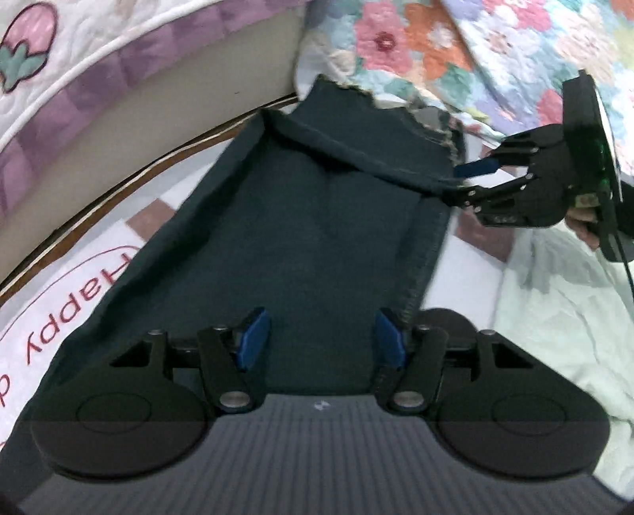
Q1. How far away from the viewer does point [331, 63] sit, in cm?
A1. 41.5 centimeters

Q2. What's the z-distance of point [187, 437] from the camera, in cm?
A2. 4.7 centimeters

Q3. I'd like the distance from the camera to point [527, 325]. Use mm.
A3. 200 millimeters

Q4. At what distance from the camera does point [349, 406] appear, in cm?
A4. 6.0 centimeters

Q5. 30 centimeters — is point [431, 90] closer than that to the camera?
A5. Nope

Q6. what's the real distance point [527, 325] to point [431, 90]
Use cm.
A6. 45.5 centimeters

